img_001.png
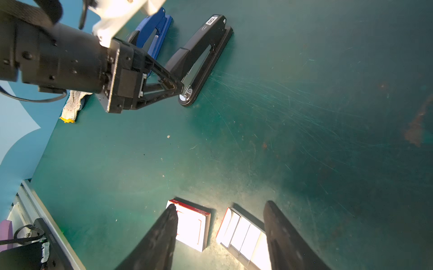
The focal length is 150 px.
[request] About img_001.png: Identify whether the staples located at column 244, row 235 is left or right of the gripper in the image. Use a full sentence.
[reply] Compared with the jaws, the staples located at column 244, row 235 are off to the right.
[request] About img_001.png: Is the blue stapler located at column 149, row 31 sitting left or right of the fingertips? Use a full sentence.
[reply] Relative to the gripper, the blue stapler located at column 149, row 31 is on the left.
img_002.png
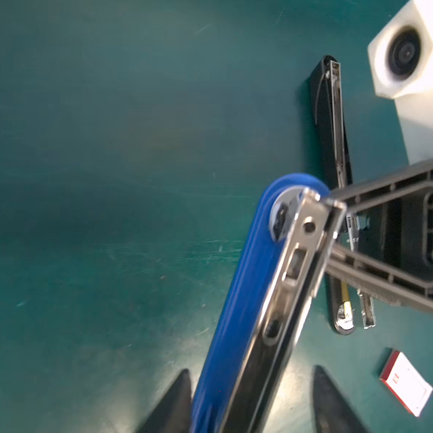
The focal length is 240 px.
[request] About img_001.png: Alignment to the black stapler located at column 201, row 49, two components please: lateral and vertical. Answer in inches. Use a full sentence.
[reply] In its own frame, the gripper should go toward the black stapler located at column 201, row 49 by 0.9 inches left and 3.1 inches up.
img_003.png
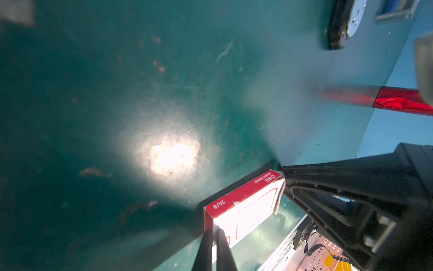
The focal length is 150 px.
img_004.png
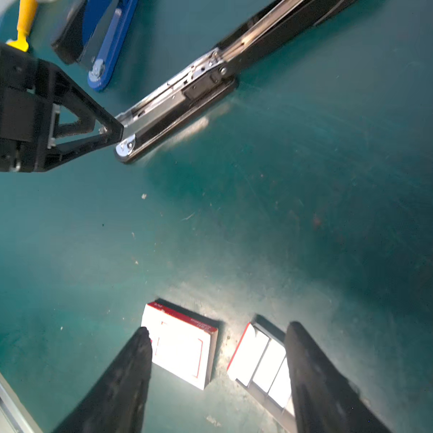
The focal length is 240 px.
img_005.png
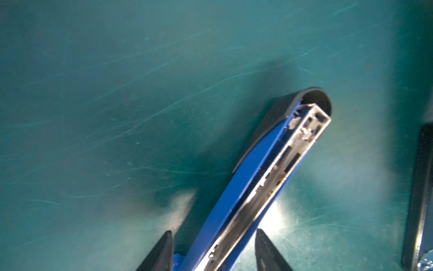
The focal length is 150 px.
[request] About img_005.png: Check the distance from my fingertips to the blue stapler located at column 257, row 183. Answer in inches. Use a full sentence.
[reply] Measured from the fingertips, the blue stapler located at column 257, row 183 is 1.6 inches away.
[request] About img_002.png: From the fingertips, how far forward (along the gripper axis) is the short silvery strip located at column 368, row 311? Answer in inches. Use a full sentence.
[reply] In the gripper's forward direction, the gap from the tips to the short silvery strip located at column 368, row 311 measures 5.7 inches.
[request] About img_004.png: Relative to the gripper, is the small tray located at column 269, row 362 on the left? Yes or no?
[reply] No
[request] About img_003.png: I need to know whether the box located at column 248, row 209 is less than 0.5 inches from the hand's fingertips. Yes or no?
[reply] No
